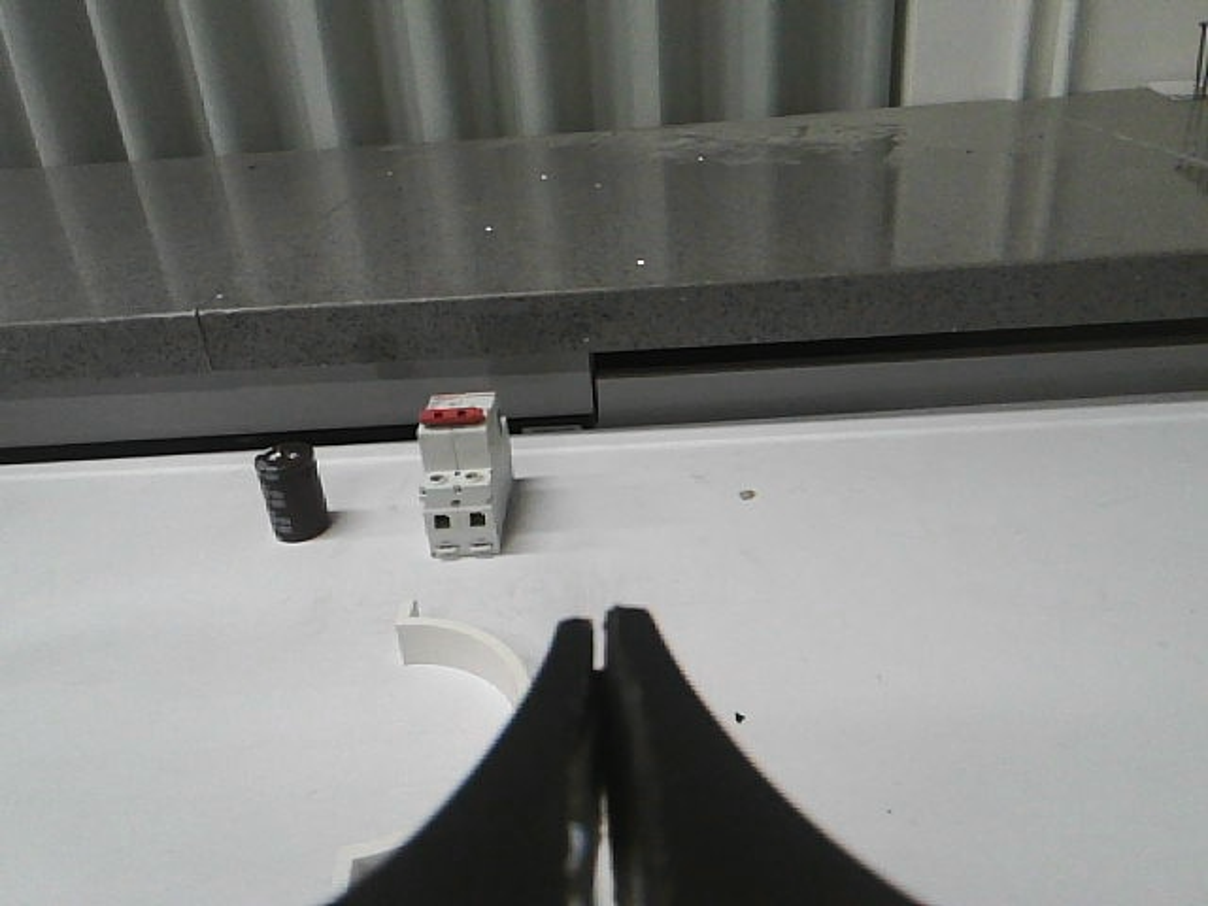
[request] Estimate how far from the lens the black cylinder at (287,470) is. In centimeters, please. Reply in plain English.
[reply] In this image, the depth of the black cylinder at (287,470) is roughly 48.3 cm.
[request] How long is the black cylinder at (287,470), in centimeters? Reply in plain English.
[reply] The length of the black cylinder at (287,470) is about 5.3 cm.
